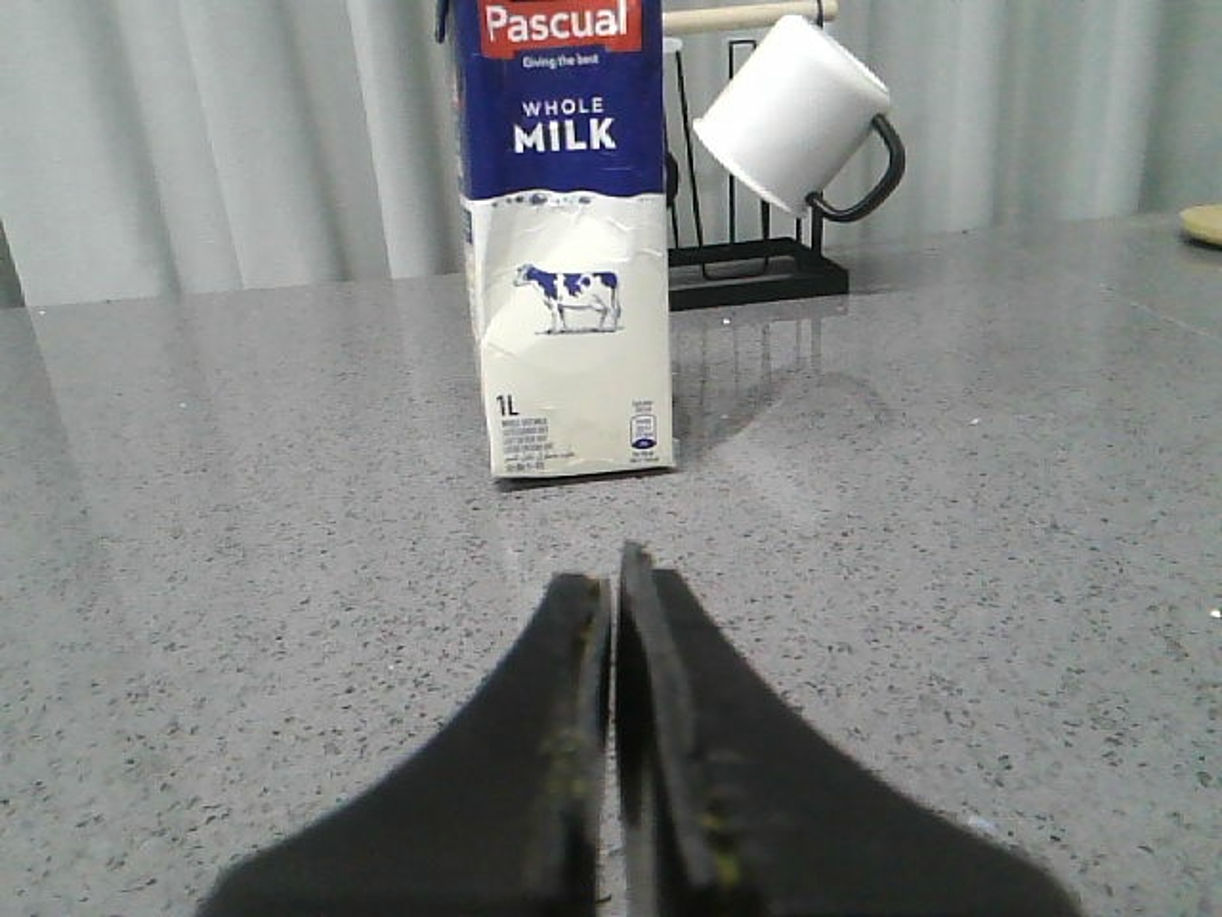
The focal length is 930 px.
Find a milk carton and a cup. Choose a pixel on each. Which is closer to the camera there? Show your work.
Milk carton: at (558, 77), depth ≈ 32.0 cm
Cup: at (804, 104), depth ≈ 53.6 cm
Compare the depths: 32.0 < 53.6
Closer to the camera: milk carton
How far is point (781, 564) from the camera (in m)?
0.303
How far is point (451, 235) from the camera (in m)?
0.750
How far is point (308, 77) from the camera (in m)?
0.716
